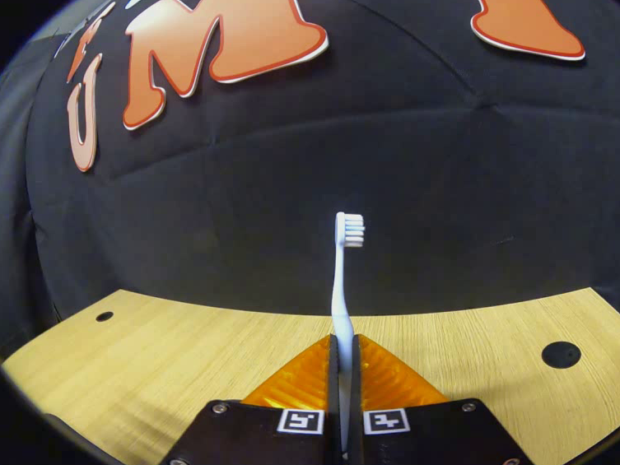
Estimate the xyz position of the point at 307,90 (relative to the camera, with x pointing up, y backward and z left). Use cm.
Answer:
(17.2, -24.5, 0.7)

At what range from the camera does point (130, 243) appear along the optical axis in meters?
0.486

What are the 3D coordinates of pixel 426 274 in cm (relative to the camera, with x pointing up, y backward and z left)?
(-6.1, -30.7, -14.5)

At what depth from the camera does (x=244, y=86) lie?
26.1 centimetres

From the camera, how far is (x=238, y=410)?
6.9 cm

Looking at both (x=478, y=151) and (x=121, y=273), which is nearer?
(x=478, y=151)

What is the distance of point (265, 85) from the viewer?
254 mm

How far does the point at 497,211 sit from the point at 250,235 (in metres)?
0.317

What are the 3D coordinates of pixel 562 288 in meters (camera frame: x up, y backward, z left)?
(-0.099, -0.247, -0.368)

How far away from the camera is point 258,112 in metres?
0.273

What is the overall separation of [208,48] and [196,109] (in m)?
0.099

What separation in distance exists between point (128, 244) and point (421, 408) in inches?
24.24

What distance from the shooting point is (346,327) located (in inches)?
5.63

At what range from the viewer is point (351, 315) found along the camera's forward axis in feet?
1.236

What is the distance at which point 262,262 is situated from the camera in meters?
0.378

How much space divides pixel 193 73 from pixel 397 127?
270 millimetres

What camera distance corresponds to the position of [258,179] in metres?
0.314

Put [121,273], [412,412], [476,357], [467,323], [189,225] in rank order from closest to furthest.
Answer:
[412,412], [476,357], [467,323], [189,225], [121,273]

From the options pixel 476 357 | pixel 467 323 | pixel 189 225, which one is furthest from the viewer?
pixel 189 225

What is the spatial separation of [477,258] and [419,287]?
0.286 ft

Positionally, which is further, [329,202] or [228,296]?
[228,296]

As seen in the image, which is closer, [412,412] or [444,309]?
[412,412]

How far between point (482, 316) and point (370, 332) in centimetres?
15.8
